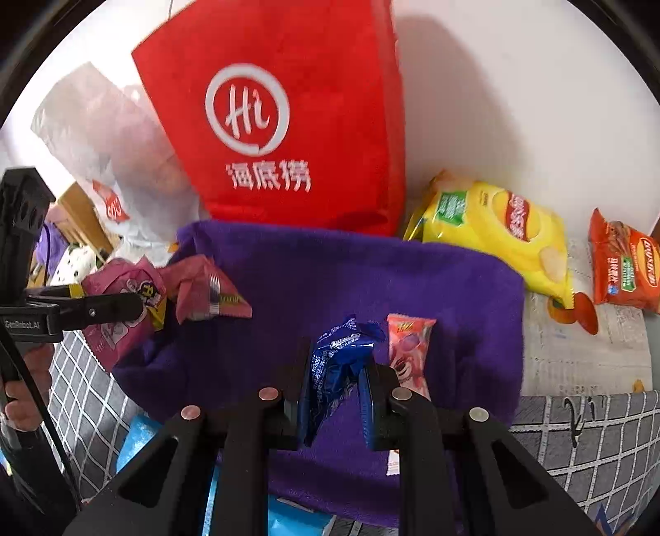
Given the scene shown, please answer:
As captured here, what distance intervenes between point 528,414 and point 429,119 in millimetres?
288

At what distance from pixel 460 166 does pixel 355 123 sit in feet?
0.549

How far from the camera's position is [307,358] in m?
0.103

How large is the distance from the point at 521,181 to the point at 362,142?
21.5cm

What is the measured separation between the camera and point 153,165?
0.757 ft

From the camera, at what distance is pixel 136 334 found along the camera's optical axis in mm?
132

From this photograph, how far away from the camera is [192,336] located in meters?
0.214

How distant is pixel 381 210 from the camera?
199 mm

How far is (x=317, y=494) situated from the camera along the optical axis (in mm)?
109

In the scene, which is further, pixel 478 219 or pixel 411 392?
pixel 478 219

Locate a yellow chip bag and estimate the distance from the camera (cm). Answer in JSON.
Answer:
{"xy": [495, 231], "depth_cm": 19.7}

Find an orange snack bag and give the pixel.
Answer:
[623,264]

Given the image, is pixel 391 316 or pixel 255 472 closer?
pixel 255 472

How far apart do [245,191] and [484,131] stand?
0.261m

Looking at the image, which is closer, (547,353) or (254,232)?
(547,353)

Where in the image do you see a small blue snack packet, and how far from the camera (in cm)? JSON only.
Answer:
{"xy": [338, 359], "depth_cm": 9.3}

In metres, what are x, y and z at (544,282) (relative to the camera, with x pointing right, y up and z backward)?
(0.192, -0.002, -0.176)

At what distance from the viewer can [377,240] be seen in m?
0.216

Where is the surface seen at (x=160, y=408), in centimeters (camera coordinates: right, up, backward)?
(-14.4, -10.5, -15.4)

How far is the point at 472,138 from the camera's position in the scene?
21.6 centimetres

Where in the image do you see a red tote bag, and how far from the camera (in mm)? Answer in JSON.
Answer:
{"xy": [281, 111], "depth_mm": 154}
